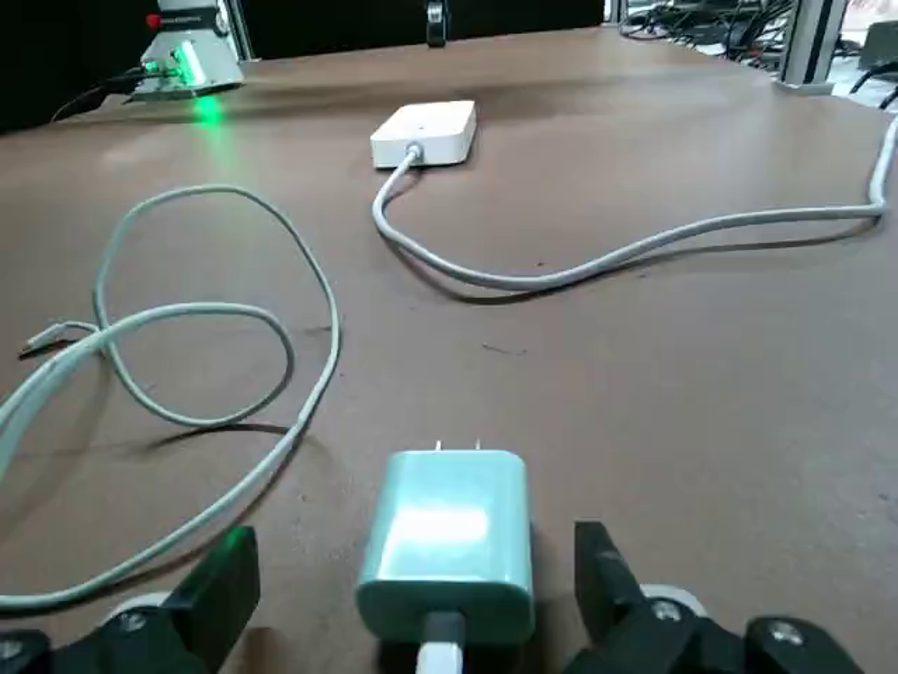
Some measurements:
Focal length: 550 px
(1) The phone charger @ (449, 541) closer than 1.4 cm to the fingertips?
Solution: nope
